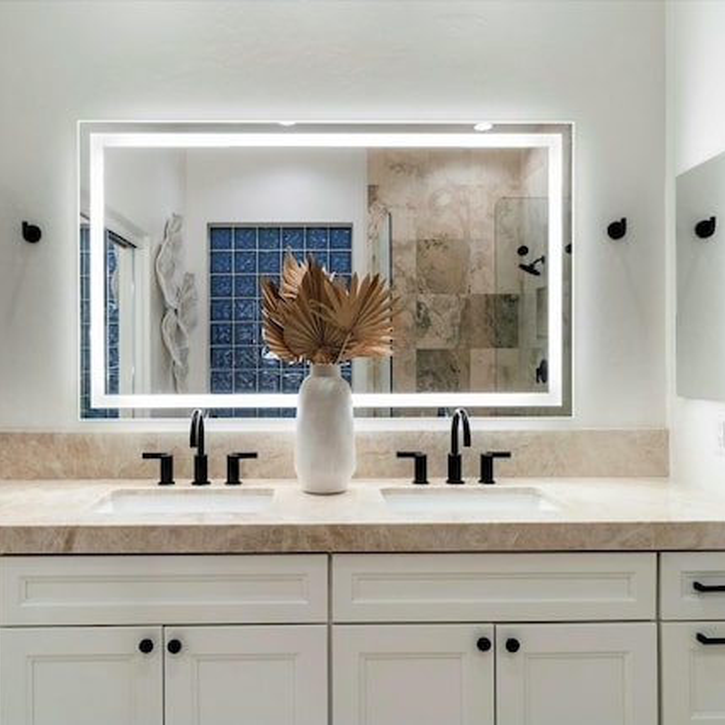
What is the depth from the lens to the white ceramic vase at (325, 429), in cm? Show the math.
Opposite edges: (324, 364), (324, 495)
True size parallel to the image plane ≈ 36.1 cm
Apparent size = 495 - 364 = 131 px
Focal length ≈ 740 px
Depth = focal length × true size / apparent size = 740 × 36.1 / 131 = 203.9 cm
